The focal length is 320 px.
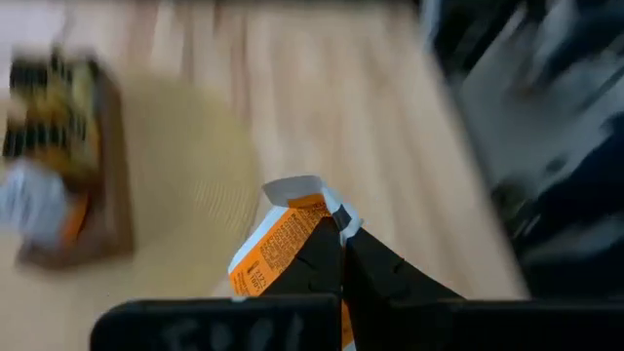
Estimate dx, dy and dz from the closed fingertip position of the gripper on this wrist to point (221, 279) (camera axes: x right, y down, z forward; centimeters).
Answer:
(-10.9, 8.9, 22.7)

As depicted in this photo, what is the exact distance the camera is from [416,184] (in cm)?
42.2

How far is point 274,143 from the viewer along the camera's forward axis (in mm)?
422

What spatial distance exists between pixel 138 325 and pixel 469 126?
0.52 m

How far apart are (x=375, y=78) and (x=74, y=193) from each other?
42.4 cm

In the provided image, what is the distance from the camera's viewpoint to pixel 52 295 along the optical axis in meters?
0.31

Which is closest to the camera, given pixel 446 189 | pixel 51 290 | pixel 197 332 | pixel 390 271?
pixel 197 332

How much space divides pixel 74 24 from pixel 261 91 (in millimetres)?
302

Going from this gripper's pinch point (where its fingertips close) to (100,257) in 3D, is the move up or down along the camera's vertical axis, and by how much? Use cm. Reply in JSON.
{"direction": "down", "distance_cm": 6.2}

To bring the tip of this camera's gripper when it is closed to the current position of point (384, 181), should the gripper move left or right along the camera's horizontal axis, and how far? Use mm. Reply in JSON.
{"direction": "right", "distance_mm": 82}

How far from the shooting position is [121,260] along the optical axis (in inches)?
13.02

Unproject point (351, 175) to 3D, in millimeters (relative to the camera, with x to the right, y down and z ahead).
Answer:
(48, -4, 415)

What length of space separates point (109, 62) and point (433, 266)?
0.52 meters

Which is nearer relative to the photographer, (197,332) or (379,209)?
(197,332)

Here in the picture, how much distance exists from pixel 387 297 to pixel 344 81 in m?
0.46

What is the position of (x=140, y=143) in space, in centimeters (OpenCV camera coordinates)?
(-21.8, -4.3, 39.4)

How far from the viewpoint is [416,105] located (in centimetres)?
48.6

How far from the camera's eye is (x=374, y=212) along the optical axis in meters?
0.40

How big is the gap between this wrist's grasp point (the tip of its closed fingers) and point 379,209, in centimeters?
29.8

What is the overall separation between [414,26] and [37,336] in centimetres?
67.1

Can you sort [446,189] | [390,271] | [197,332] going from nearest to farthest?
[197,332]
[390,271]
[446,189]

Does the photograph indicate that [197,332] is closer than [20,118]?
Yes

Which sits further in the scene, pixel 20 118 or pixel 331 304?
pixel 20 118

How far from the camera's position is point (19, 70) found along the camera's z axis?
323 millimetres

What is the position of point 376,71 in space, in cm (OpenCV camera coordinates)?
(10.0, -17.2, 50.7)

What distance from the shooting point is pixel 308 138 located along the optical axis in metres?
0.43

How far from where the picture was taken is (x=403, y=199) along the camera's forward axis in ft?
1.34
